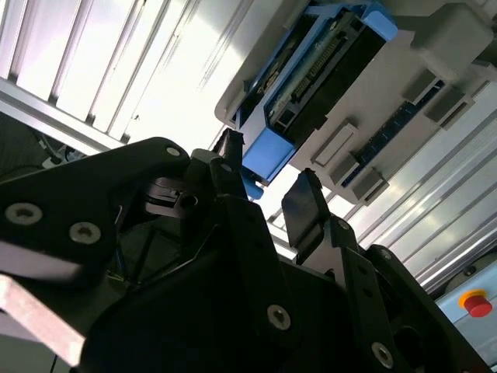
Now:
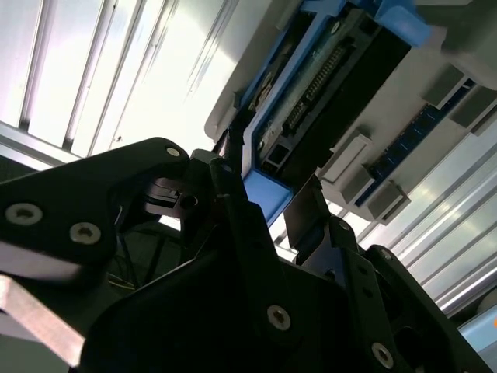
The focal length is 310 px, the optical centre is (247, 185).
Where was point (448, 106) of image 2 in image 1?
[422, 102]
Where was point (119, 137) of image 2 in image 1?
[137, 116]
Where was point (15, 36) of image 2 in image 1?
[54, 21]
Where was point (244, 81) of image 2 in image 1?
[252, 72]
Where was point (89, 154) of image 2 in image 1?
[109, 129]
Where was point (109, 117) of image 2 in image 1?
[130, 98]
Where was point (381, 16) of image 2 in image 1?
[365, 18]
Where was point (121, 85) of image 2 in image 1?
[144, 70]
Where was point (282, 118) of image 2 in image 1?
[290, 91]
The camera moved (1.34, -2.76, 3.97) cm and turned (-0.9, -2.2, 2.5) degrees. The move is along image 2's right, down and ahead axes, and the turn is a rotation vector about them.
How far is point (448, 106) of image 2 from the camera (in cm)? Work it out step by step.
Match in image 1: (422, 102)
Lens distortion: small
Corrected for the turn = (422, 102) rotated by (0.9, 2.2, -2.5) degrees = (435, 87)
Shift in y = 87 - 106 = -19 px
Pixels from centre = 87 - 185 = -98 px
Depth = (focal length * move down - pixels from centre * move ahead) / shift = (310 * (-2.76) - (-98) * 3.97) / (-19) = (-855.6 - (-389.06)) / (-19) = -466.54 / (-19) = 24.6 cm
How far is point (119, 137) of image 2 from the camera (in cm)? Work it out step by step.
Match in image 1: (137, 116)
Lens distortion: small
Corrected for the turn = (137, 116) rotated by (0.9, 2.2, -2.5) degrees = (147, 116)
Shift in x = 147 - 119 = 28 px
Pixels from centre = 147 - 247 = -100 px
Depth = (focal length * move right - pixels from centre * move ahead) / shift = (310 * 1.34 - (-100) * 3.97) / 28 = (415.4 - (-397)) / 28 = 812.4 / 28 = 29.0 cm
